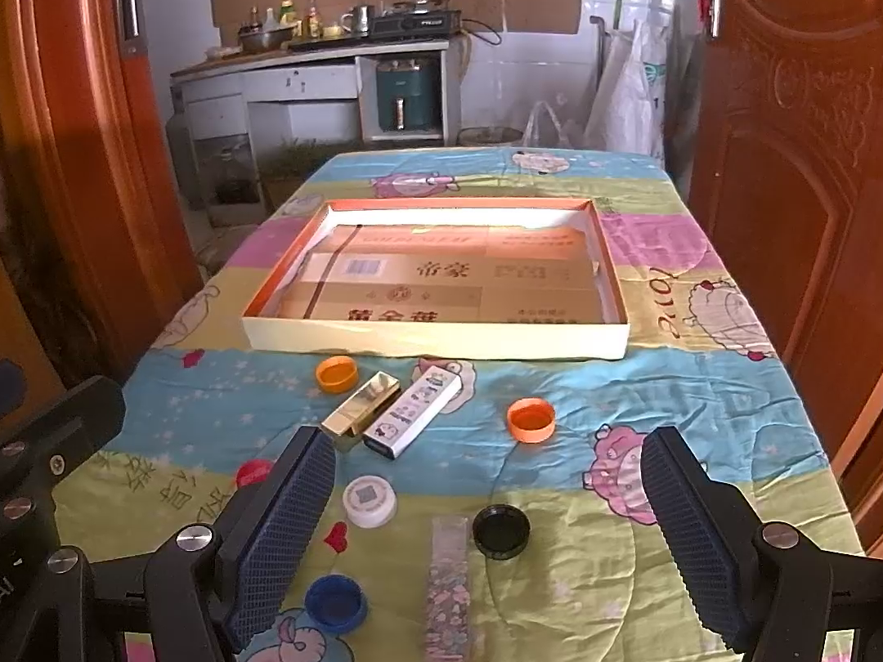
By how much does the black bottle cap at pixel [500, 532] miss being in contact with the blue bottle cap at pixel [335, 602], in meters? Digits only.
0.06

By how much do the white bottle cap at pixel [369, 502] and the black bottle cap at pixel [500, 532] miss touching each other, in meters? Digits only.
0.05

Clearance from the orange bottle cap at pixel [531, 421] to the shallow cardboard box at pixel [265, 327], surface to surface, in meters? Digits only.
0.05

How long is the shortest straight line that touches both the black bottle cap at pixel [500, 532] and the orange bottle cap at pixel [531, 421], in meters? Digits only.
0.06

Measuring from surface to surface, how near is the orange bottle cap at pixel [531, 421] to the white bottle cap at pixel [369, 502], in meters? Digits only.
0.08

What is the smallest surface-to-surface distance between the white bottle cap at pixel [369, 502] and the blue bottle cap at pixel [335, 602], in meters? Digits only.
0.04

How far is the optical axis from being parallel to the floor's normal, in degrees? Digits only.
53

